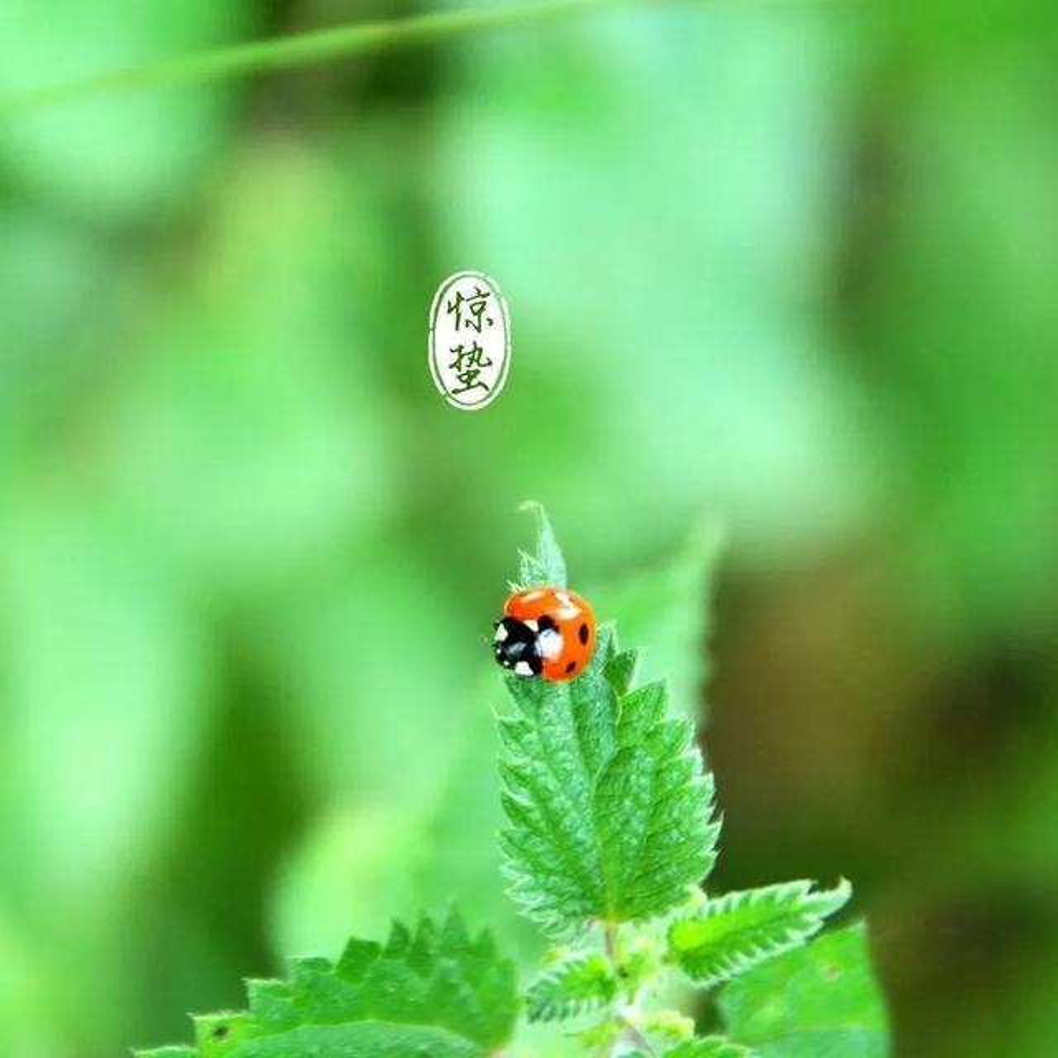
Can you tell if pixel (x=387, y=903) is closer to the camera than pixel (x=633, y=855)? Answer: No
Judging from the image, how far is pixel (x=566, y=888) from the green leaf @ (x=599, y=794)? Reply in plain English. Answer: About 0.007 m, straight-line.
camera to the green leaf @ (x=599, y=794) distance pls
Reply in plain English. Answer: Its depth is about 0.161 m.
Depth to pixel (x=590, y=832), please. Reply in plain English. Answer: Close to 0.162 m.
